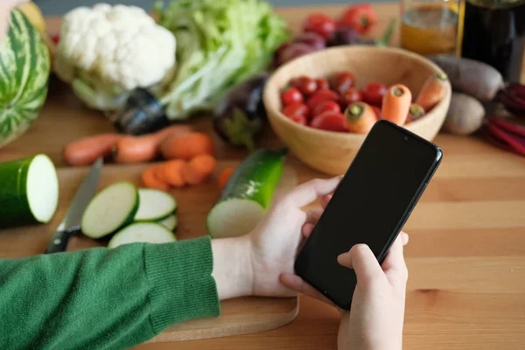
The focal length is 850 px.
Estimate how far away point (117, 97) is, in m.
1.130
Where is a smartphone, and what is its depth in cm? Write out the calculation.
Pixel: (368, 207)
Edge pixels: (316, 288), (414, 134)
Span in the image = sqrt((414 - 316)^2 + (288 - 134)^2) = 183 px
Actual span ≈ 17.3 cm
Depth = focal length * actual span / span in the image = 850 * 17.3 / 183 = 80.4 cm
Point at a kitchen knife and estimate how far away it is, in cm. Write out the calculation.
Pixel: (76, 209)
Edge pixels: (53, 252), (101, 158)
Span in the image = sqrt((101 - 53)^2 + (252 - 158)^2) = 106 px
Actual span ≈ 11.6 cm
Depth = focal length * actual span / span in the image = 850 * 11.6 / 106 = 93.0 cm
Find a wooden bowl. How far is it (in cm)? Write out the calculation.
Pixel: (365, 72)
Edge pixels: (272, 126), (438, 68)
Span in the image = sqrt((438 - 272)^2 + (126 - 68)^2) = 176 px
Actual span ≈ 20.6 cm
Depth = focal length * actual span / span in the image = 850 * 20.6 / 176 = 99.5 cm
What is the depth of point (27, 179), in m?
0.927
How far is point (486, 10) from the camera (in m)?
1.005
